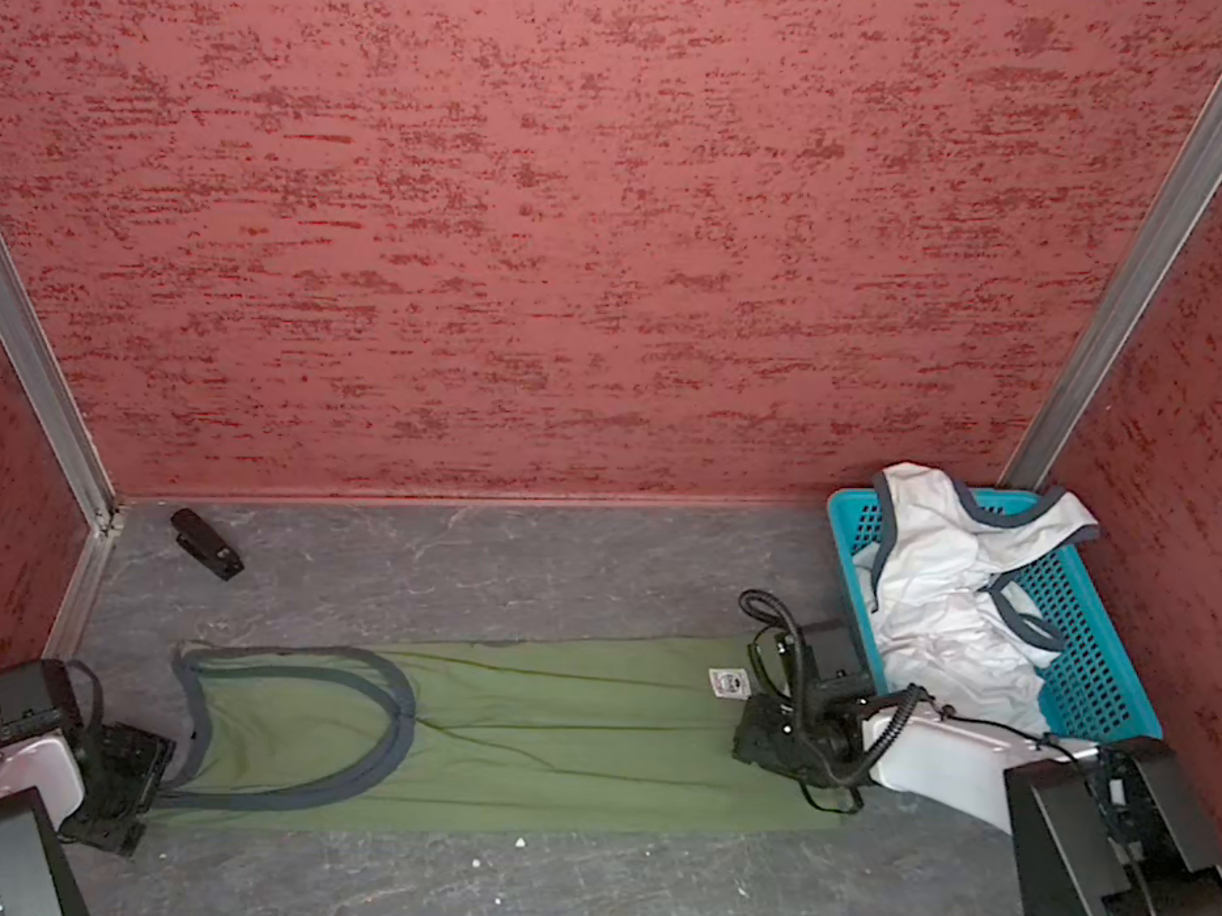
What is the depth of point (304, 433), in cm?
119.1
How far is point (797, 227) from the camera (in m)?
0.970
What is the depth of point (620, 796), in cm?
97.0
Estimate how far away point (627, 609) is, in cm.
113.7
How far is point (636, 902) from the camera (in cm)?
90.6
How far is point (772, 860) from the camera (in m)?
0.936
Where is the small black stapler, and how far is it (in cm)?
(191, 530), 117.1 cm
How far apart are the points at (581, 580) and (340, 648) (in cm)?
30.5
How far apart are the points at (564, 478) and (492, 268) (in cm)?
32.3
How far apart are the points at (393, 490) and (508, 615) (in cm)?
26.4
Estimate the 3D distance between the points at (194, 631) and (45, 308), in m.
0.393
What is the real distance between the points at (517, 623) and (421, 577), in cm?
14.0
